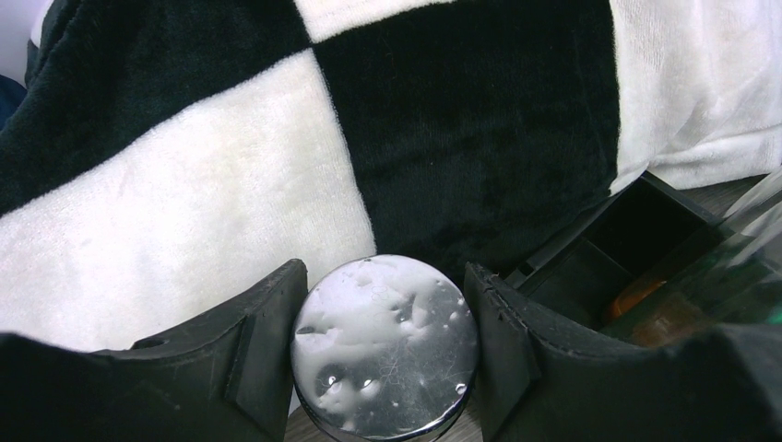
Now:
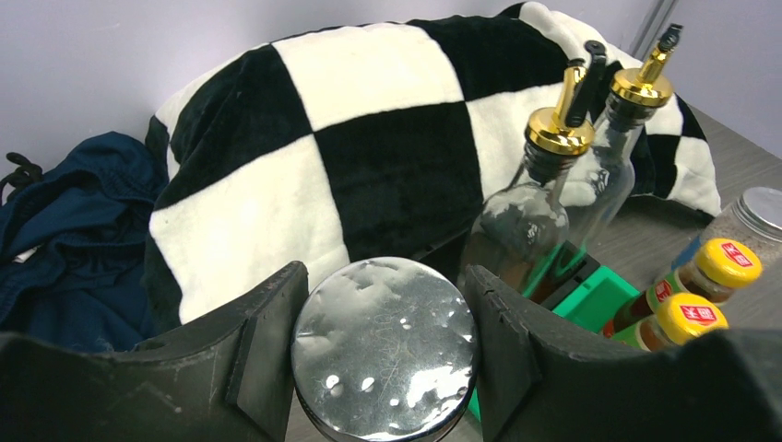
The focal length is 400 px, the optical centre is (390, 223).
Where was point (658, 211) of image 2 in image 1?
out of view
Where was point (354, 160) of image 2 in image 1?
[403, 109]
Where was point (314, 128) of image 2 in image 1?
[315, 36]
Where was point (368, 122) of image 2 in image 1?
[431, 22]
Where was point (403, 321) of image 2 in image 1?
moved
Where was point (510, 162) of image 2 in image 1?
[669, 108]
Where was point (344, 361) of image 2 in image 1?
moved
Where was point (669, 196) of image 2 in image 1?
out of view
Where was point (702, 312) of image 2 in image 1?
out of view
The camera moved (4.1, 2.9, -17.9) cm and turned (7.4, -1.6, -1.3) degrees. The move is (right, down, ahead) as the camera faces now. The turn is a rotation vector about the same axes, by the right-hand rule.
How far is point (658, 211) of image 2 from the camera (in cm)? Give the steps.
Same point in image 1: out of view, so can't triangulate
Estimated depth ≈ 54.6 cm
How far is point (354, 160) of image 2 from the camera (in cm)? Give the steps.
Same point in image 1: (403, 109)
Lens distortion: small
Without the rotation = (403, 109) rotated by (-7.4, 1.6, 1.3) degrees = (416, 163)
Shift in x = 416 - 354 = 62 px
Pixels from centre = 416 - 390 = 26 px
Depth = (focal length × move right - pixels from centre × move ahead) / shift = (400 × 4.1 - 26 × (-17.9)) / 62 = (1640 - (-465.4)) / 62 = 2105.4 / 62 = 34.0 cm
